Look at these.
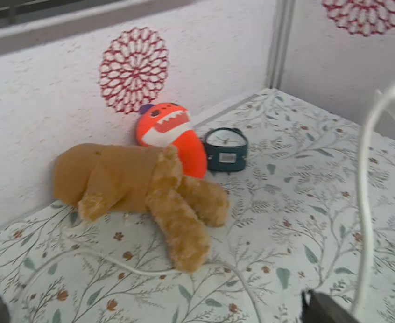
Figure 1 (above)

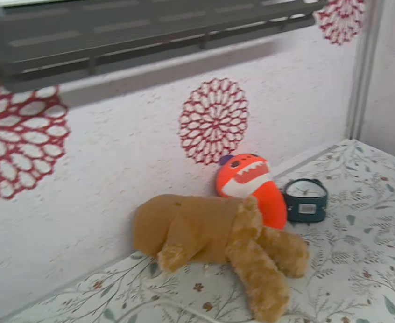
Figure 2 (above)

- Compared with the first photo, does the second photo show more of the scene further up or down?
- up
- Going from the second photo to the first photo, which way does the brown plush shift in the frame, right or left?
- left
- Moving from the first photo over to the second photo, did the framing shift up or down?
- up
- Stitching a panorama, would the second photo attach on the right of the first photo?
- no
